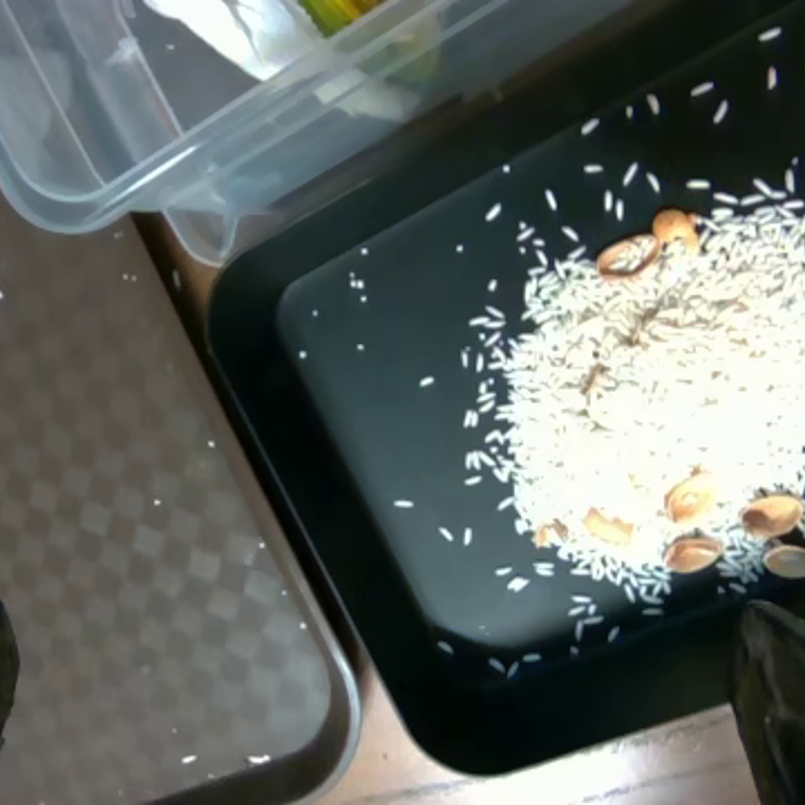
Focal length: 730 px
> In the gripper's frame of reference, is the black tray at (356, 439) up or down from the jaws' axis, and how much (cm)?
5.2 cm down.
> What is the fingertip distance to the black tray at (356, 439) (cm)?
17.2 cm.
